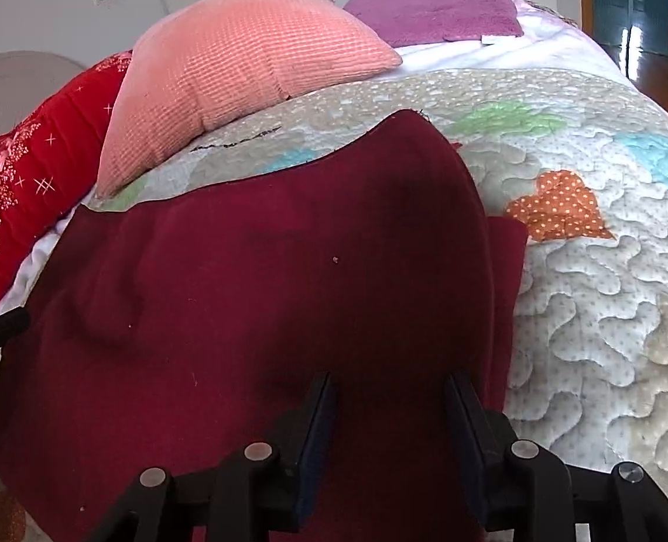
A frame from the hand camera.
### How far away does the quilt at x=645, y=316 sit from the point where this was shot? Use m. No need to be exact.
About 0.12m.

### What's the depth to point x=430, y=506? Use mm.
About 90mm.

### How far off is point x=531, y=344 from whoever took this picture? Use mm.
About 129mm.

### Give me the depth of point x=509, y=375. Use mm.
About 123mm.

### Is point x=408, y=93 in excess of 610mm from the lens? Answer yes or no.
No.

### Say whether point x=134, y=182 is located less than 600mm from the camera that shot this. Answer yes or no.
Yes.

